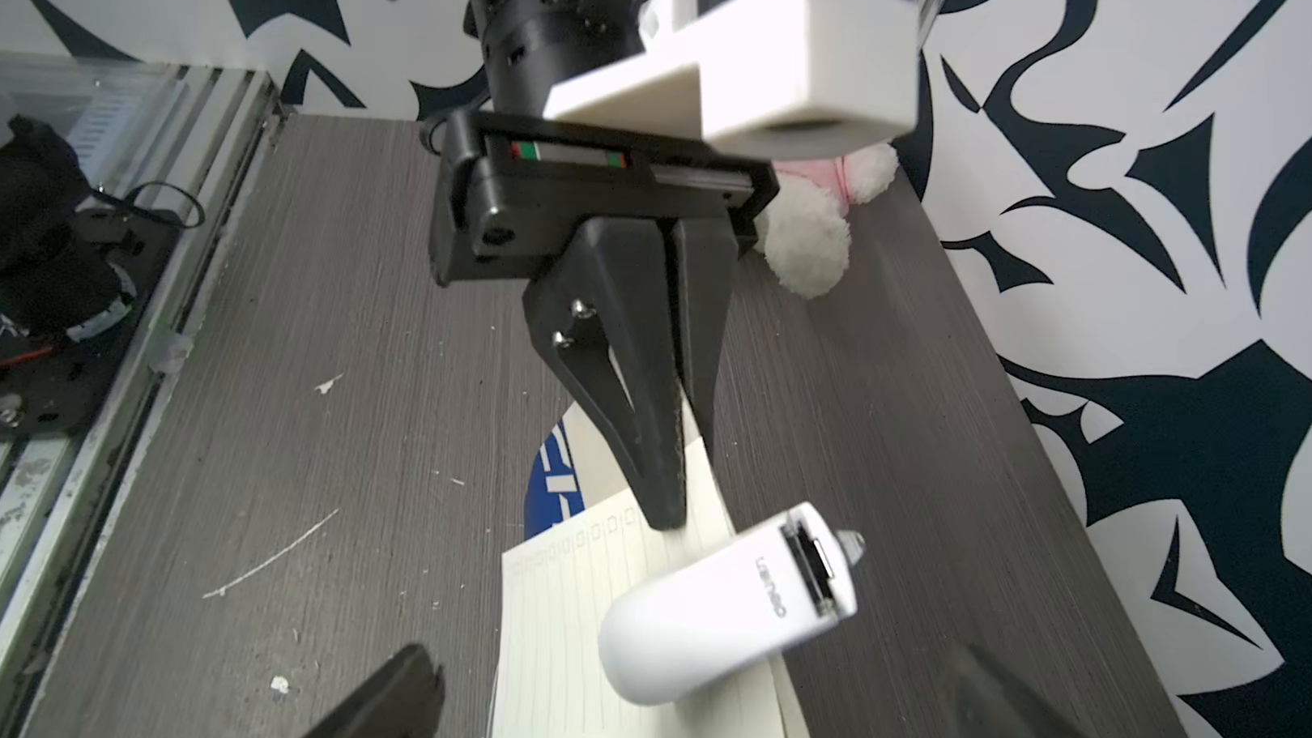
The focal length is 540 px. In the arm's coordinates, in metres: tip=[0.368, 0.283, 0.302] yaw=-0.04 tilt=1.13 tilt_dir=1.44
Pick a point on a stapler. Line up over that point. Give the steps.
Stapler: pixel (716, 620)
Going straight down, the gripper lands at: (703, 684)
Offset right in the image ≈ 0.001 m
Offset up in the image ≈ 0.010 m
Image right, in the arm's axes = (cos(yaw), sin(yaw)) = (cos(-0.04), sin(-0.04)) = (0.999, -0.040)
Image up, in the arm's axes = (-sin(yaw), cos(yaw)) = (0.040, 0.999)
Move = offset right × image right + offset up × image up = 0.001 × (0.999, -0.040) + 0.010 × (0.040, 0.999) = (0.001, 0.010) m
New position = tip + move = (0.368, 0.283) + (0.001, 0.010) = (0.369, 0.293) m
Distance to move = √(0.001² + 0.010²) = 0.010 m
Lined up to begin with (within 0.02 m)? 0.010 < 0.02, so yes
